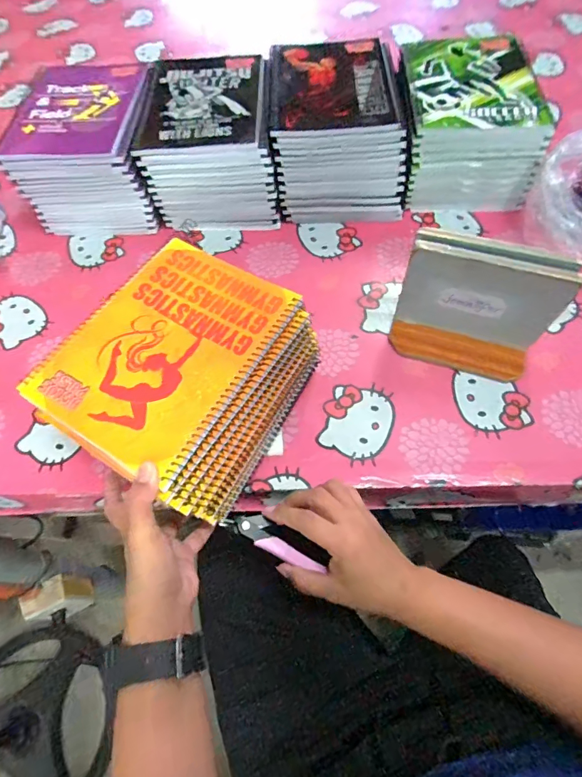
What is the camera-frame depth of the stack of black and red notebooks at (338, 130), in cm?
56.8
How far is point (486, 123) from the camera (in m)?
0.508
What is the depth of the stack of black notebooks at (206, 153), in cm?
57.6
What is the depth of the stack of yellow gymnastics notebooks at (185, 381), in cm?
39.4
